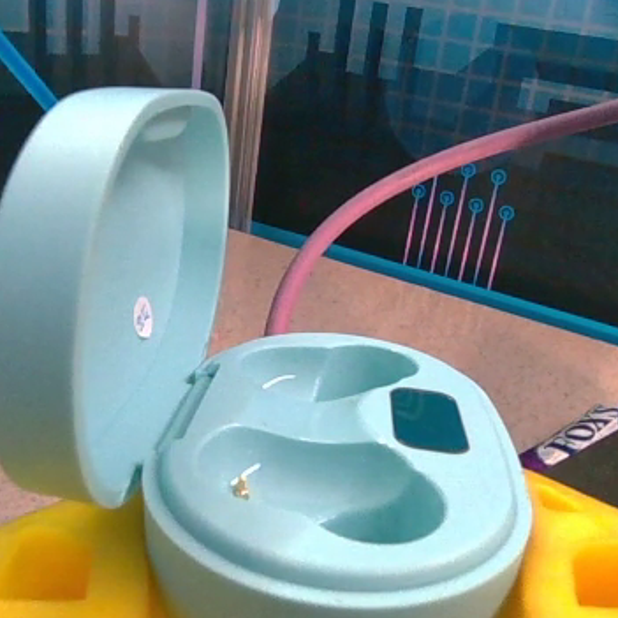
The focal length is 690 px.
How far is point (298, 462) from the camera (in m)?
0.07
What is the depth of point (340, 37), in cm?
83.9
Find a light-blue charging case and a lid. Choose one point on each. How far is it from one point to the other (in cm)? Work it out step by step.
Light-blue charging case: pixel (337, 504), depth ≈ 7.2 cm
Lid: pixel (113, 296), depth ≈ 7.3 cm
Offset across the image ≈ 3.2 cm
Depth offset = 7.3 − 7.2 = 0.1 cm
Straight-line distance = √(offset across the image² + depth offset²) = √(3.2² + 0.1²) = 3.2 cm
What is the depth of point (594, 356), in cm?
67.2
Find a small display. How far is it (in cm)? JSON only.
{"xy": [426, 416], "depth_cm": 8.1}
